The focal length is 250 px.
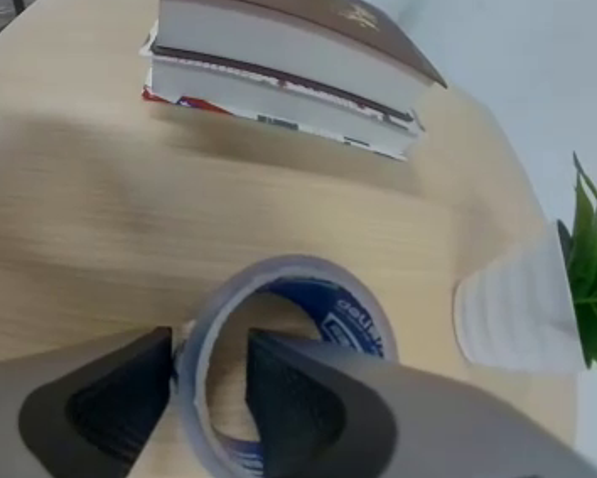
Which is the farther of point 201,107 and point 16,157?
point 201,107

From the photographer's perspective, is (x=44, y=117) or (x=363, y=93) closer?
(x=44, y=117)

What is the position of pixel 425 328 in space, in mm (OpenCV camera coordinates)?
(102, 70, 205)

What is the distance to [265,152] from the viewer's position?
0.605ft

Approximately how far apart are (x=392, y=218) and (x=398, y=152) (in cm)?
7.9

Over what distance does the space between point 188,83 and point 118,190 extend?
93 millimetres

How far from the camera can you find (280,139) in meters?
0.197

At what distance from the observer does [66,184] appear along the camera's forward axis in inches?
4.08

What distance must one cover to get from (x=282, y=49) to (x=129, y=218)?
14.9cm

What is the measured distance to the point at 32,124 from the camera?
0.319ft

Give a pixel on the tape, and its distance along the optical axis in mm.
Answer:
(338,309), 141 mm

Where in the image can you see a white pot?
[513, 309]

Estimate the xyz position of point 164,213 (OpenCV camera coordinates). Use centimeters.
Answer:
(-7.6, -1.3, 13.1)

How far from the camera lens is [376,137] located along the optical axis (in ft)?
0.773

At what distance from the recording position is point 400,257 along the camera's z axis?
216mm

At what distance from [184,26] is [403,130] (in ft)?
0.668

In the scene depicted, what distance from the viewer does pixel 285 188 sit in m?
0.182

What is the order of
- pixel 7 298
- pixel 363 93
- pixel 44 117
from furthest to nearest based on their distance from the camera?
1. pixel 363 93
2. pixel 44 117
3. pixel 7 298

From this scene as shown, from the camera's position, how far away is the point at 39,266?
0.086 meters
